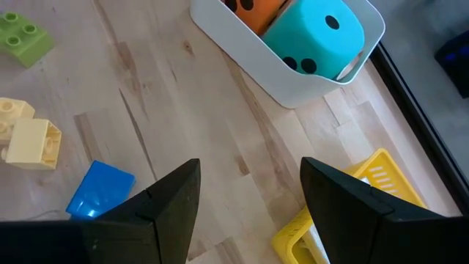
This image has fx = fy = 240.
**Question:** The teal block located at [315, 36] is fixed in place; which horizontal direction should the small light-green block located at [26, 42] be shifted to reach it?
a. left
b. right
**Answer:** b.

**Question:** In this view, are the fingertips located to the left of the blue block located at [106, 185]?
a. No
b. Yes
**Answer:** a.

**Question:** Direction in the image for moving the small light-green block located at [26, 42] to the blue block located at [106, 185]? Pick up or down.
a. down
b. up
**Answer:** a.

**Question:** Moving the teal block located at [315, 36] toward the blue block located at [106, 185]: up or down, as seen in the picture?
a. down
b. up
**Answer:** a.

